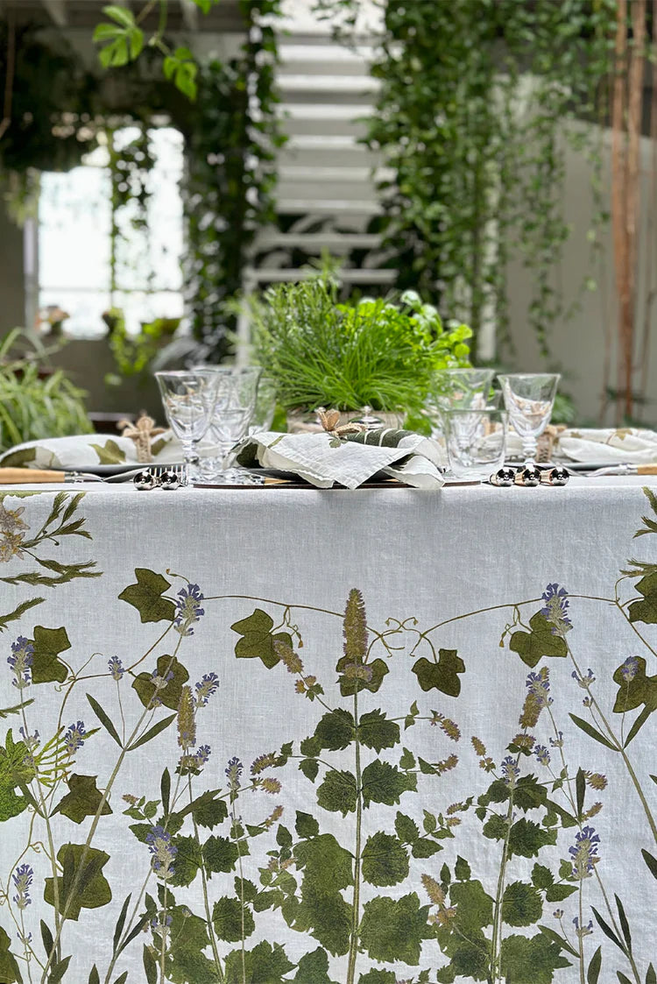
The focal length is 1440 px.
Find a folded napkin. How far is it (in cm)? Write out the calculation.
Pixel: (347, 456)
Endpoints: (235, 453), (440, 461)
Size in pixels = √((440 − 235)² + (461 − 453)²) = 205 px
Physical size ≈ 24.5 cm
Distance = focal length × physical size / size in pixels = 1440 × 24.5 / 205 = 172.1 cm
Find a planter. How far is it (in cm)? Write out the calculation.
Pixel: (345, 416)
Endpoints: (287, 422), (405, 417)
Size in pixels = √((405 − 287)² + (422 − 417)²) = 118 px
Physical size ≈ 17.8 cm
Distance = focal length × physical size / size in pixels = 1440 × 17.8 / 118 = 217.2 cm
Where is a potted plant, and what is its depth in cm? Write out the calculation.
Pixel: (352, 350)
Endpoints: (251, 337), (468, 363)
Size in pixels = √((468 − 251)² + (363 − 337)²) = 219 px
Physical size ≈ 31.9 cm
Distance = focal length × physical size / size in pixels = 1440 × 31.9 / 219 = 209.8 cm
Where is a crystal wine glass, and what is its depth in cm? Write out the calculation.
Pixel: (230, 419)
Endpoints: (222, 483), (238, 367)
Size in pixels = √((238 − 222)² + (483 − 367)²) = 117 px
Physical size ≈ 15.5 cm
Distance = focal length × physical size / size in pixels = 1440 × 15.5 / 117 = 190.8 cm
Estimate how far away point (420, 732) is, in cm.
172.3
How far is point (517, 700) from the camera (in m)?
1.727
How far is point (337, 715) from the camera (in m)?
1.717
